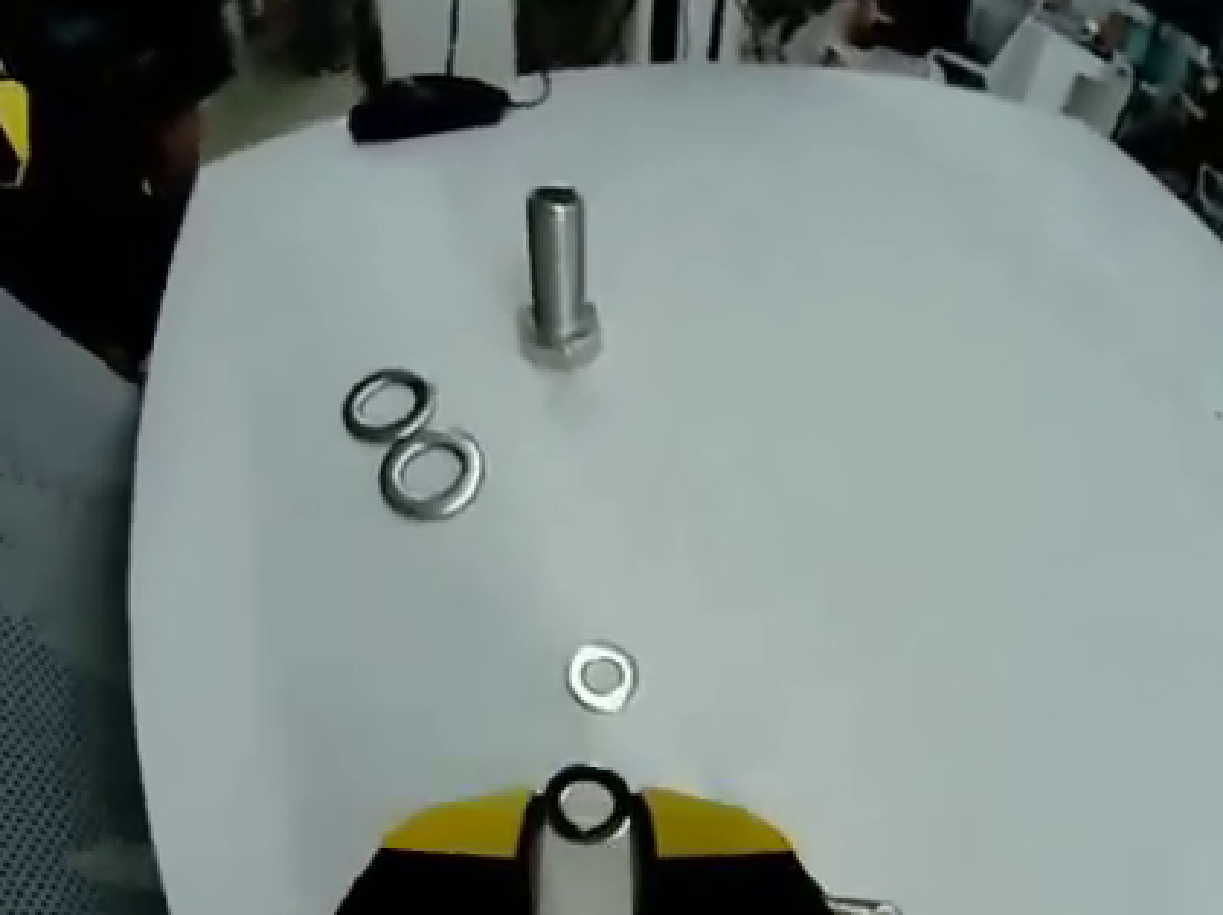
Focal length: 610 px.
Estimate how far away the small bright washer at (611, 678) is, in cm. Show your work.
Real size ≈ 2.1 cm
Edges: (565, 678), (637, 678)
Apparent size = 637 - 565 = 72 px
Depth = focal length · real size / apparent size = 610 · 2.1 / 72 = 17.8 cm
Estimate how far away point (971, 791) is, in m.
0.147
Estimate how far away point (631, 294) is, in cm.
25.6
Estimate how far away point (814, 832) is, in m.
0.146
